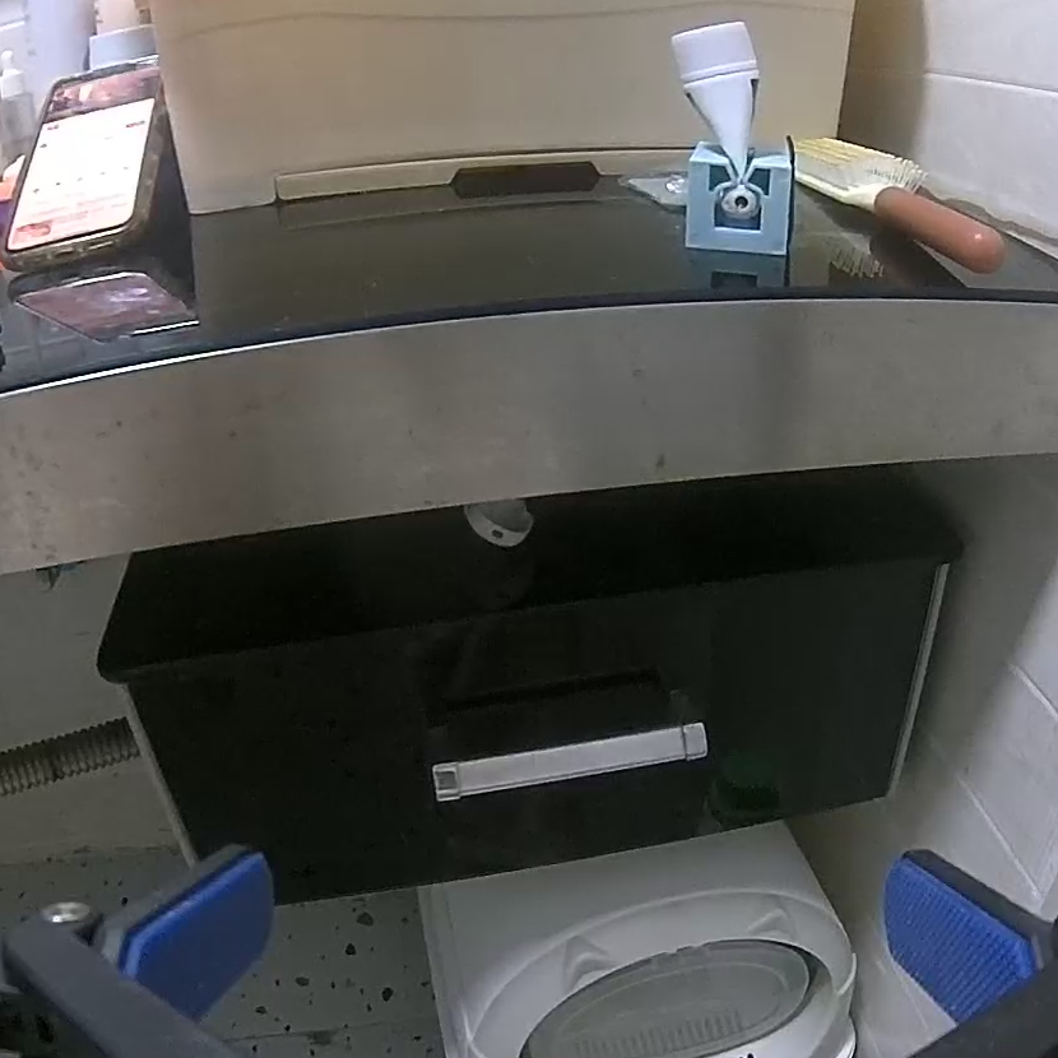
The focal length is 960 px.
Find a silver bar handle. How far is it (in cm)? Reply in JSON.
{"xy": [570, 762], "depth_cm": 48.4}
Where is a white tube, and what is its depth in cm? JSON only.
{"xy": [720, 88], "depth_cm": 32.1}
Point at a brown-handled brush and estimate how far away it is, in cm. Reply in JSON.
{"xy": [908, 202], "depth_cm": 36.8}
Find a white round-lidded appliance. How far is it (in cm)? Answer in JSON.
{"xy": [666, 998], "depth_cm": 65.2}
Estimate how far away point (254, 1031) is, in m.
0.882
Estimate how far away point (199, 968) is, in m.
0.104
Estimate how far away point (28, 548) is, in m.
0.303
